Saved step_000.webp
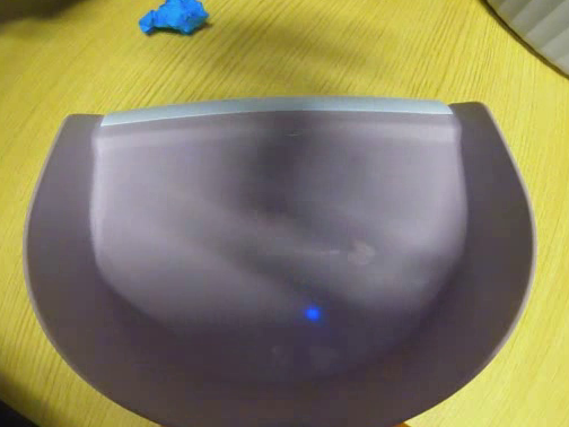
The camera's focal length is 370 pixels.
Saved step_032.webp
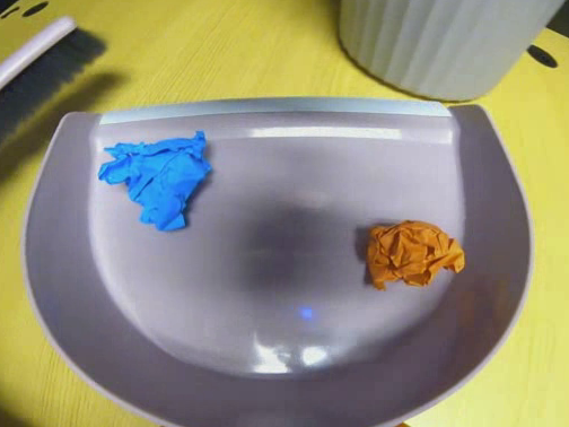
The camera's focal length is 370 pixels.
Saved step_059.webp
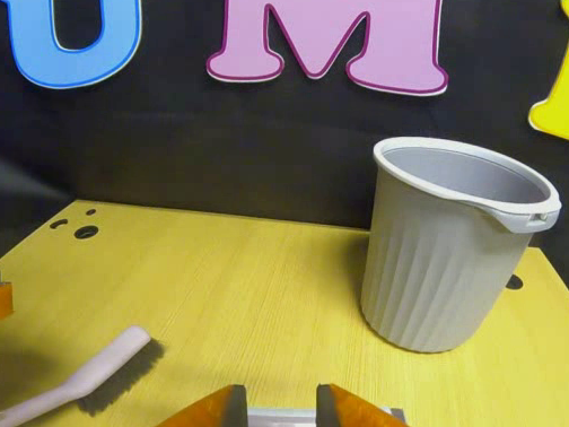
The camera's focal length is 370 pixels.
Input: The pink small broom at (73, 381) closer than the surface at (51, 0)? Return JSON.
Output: {"answer": true}
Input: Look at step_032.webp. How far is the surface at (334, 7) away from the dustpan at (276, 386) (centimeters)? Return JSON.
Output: {"answer_cm": 44.5}
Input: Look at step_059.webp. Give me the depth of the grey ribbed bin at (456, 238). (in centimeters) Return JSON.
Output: {"answer_cm": 32.6}
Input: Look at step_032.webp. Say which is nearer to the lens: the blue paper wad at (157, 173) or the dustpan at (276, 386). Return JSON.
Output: {"answer": "dustpan"}
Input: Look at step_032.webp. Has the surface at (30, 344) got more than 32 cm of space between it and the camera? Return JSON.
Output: {"answer": false}
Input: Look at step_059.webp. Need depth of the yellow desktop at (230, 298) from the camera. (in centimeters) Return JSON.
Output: {"answer_cm": 52.3}
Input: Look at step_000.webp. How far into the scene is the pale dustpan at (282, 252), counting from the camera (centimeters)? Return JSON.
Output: {"answer_cm": 16.0}
